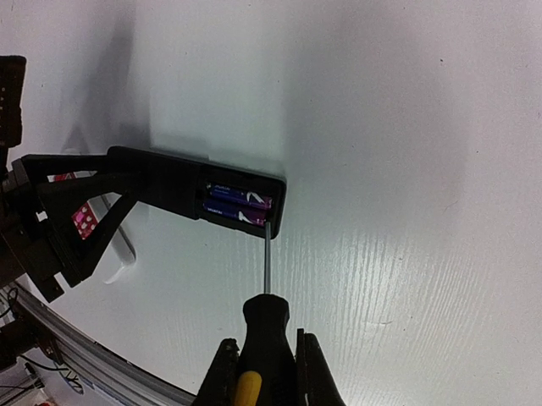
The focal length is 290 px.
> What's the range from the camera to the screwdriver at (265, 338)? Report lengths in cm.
8.5 centimetres
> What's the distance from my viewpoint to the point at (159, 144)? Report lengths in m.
0.205 metres
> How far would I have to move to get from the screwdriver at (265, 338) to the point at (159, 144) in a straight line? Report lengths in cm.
16.8 centimetres
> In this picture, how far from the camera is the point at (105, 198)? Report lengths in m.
0.239 metres
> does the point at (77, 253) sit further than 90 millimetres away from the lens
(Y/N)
Y
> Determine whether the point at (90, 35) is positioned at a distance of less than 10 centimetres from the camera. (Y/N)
N
